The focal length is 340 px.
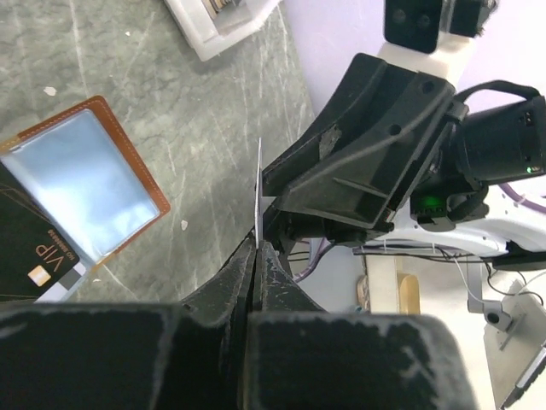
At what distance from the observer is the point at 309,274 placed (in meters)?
0.581

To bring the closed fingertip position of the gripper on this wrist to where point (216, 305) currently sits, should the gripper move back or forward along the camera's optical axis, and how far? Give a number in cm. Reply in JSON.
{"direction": "back", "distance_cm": 7.2}

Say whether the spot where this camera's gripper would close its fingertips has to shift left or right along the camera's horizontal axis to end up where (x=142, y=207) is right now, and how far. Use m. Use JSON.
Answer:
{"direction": "left", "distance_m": 0.101}

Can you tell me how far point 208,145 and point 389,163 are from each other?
0.759ft

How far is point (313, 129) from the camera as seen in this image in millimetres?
208

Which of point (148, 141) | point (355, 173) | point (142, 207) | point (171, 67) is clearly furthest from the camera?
point (171, 67)

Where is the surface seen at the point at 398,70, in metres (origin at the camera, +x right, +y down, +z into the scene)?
(0.082, -0.089, 0.216)

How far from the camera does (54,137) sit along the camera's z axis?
209mm

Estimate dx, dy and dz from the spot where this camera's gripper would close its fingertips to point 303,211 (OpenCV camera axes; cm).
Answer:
(1.6, -1.6, 3.7)

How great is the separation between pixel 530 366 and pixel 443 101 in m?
0.696

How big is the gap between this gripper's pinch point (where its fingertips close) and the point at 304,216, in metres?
0.347

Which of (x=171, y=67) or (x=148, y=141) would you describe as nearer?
(x=148, y=141)

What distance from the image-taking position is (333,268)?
0.715 m

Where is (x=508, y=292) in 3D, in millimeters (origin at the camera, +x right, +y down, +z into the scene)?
(545, 197, 764)

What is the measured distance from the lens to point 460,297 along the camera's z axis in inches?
38.95

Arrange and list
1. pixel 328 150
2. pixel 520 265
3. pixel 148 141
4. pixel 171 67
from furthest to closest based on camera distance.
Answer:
pixel 520 265 > pixel 171 67 > pixel 148 141 > pixel 328 150

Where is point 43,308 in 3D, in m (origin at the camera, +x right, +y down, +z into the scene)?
(-0.024, 0.011, 0.034)

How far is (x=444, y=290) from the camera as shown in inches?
39.69

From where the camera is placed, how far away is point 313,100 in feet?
2.244

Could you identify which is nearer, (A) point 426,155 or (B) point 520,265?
(A) point 426,155

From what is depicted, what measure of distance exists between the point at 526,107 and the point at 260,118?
1.068ft

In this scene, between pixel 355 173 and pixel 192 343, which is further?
pixel 355 173

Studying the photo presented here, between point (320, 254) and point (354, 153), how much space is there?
0.457 metres

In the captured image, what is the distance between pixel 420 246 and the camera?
714mm

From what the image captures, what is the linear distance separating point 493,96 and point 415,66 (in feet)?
1.575

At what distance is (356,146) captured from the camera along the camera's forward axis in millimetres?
188

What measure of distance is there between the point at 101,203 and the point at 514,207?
0.415m
